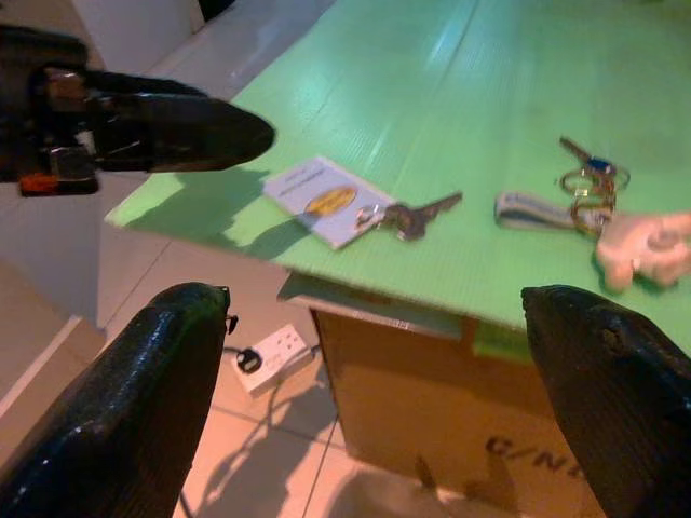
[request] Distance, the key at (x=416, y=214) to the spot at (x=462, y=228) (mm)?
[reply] 27
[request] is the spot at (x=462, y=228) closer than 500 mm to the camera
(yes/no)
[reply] yes
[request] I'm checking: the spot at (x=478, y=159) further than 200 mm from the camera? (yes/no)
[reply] yes
